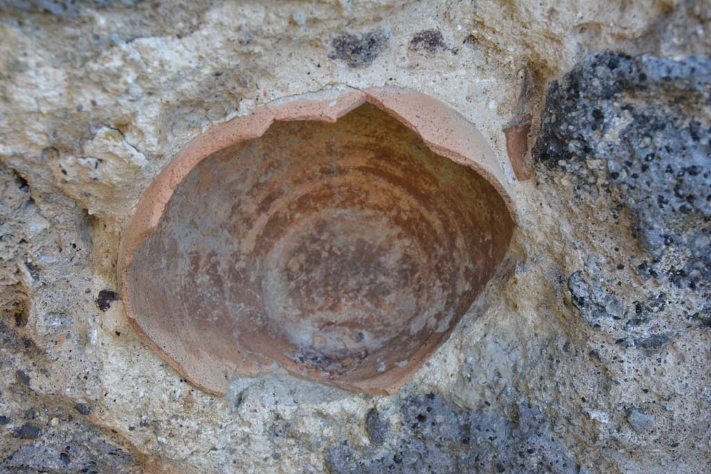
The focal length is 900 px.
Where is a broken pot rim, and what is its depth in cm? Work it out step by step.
Position in the image: (314, 108)
Edge pixels: (117, 270), (467, 119)
Apparent span = sqrt((467 - 117)^2 + (270 - 119)^2) = 381 px
True span ≈ 13.4 cm
Depth = focal length * true span / apparent span = 900 * 13.4 / 381 = 31.7 cm
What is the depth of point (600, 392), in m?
0.329
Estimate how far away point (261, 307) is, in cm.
39.6
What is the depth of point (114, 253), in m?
0.334
